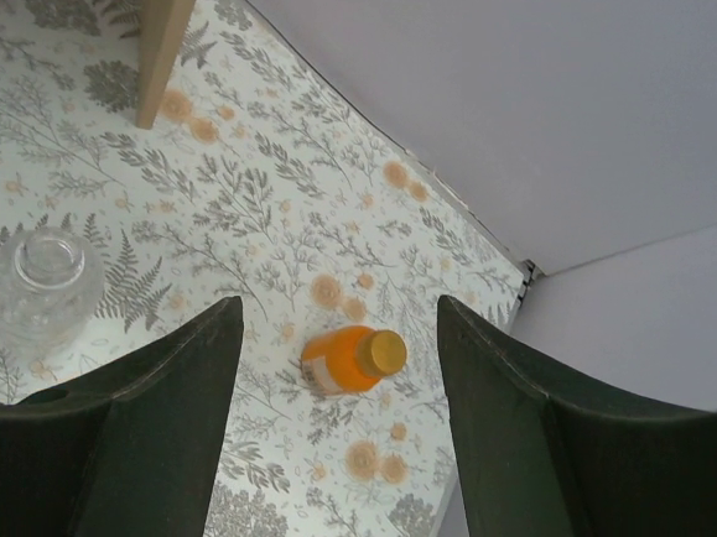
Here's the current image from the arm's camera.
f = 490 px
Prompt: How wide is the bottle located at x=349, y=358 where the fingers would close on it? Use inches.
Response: Approximately 2.4 in.

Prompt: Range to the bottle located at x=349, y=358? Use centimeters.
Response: Approximately 44.0 cm.

